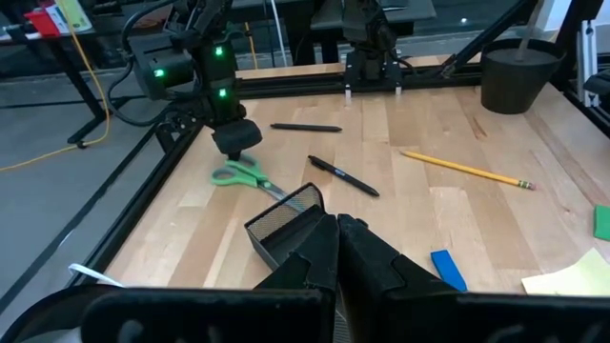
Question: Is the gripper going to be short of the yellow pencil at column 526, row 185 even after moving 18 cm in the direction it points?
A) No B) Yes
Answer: B)

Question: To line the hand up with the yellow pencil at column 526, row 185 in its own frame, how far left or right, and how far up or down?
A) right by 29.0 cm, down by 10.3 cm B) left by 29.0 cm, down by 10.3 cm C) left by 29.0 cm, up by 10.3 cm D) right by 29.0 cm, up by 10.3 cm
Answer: A)

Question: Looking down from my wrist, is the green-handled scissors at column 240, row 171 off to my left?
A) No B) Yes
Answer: B)

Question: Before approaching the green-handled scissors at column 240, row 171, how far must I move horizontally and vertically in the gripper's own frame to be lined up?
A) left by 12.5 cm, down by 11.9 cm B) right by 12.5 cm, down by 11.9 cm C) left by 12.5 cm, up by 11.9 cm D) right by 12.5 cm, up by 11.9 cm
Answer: A)

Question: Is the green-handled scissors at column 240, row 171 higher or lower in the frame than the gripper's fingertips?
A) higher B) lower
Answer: A)

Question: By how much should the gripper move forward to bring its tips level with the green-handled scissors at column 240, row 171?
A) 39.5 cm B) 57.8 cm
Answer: A)

